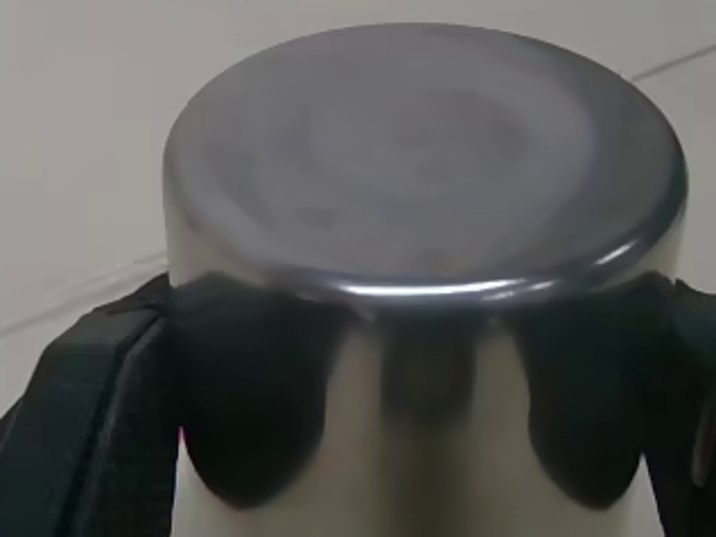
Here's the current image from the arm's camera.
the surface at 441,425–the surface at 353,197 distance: 0.8 inches
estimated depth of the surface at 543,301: 2.8 inches
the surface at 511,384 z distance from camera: 2.9 inches
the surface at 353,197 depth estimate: 3.1 inches
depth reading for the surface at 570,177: 3.2 inches
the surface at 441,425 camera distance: 2.9 inches
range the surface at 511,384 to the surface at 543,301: 0.3 inches
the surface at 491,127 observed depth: 3.5 inches
